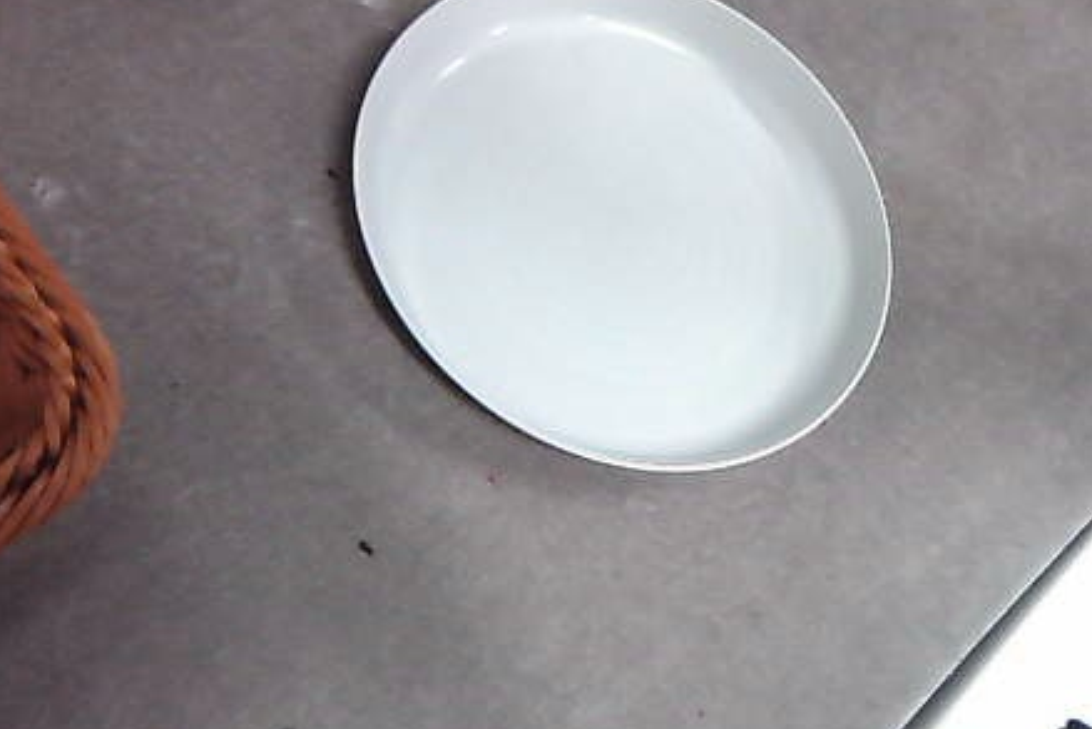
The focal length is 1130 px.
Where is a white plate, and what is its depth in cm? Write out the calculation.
Position in the image: (625, 222)
Edges: (424, 17), (823, 416)
Apparent span = sqrt((823 - 424)**2 + (416 - 17)**2) = 564 px
Real span ~ 18.7 cm
Distance = focal length * real span / apparent span = 1130 * 18.7 / 564 = 37.5 cm
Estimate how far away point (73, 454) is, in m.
0.253
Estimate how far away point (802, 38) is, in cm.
44.9
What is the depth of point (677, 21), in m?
0.415
